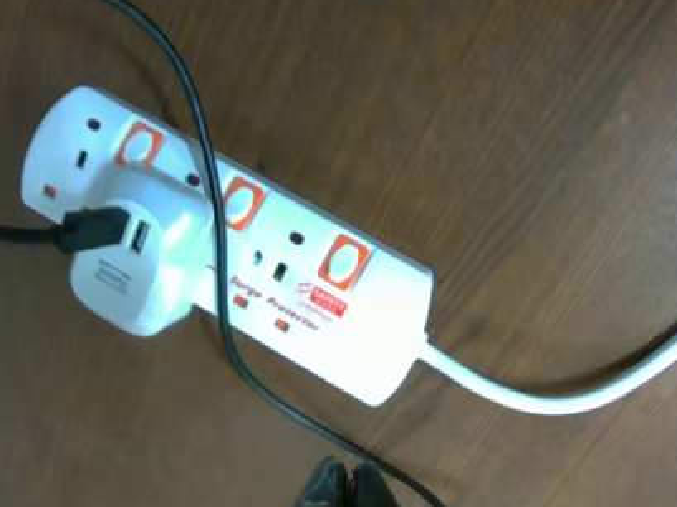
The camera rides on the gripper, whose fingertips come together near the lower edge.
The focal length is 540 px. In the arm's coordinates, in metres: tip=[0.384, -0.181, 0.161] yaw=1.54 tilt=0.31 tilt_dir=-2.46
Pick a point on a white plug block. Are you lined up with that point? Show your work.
White plug block: at (330, 300)
Where the gripper would land: (423, 303)
Error right in the image: about -0.041 m
Error up in the image: about 0.000 m
Image right, in the arm's axes = (cos(yaw), sin(yaw)) = (cos(1.54), sin(1.54)) = (0.031, 1.000)
Image up, in the arm's axes = (-sin(yaw), cos(yaw)) = (-1.000, 0.031)
Move = error right * image right + error up * image up = -0.041 * (0.031, 1.000) + 0.000 * (-1.000, 0.031) = (-0.001, -0.041) m
Target = tip + move = (0.384, -0.181) + (-0.001, -0.041) = (0.383, -0.222) m
Distance to move = sqrt((-0.001)^2 + (-0.041)^2) = 0.041 m
Lined up (within 0.02 m)? 0.041 >= 0.02, so no
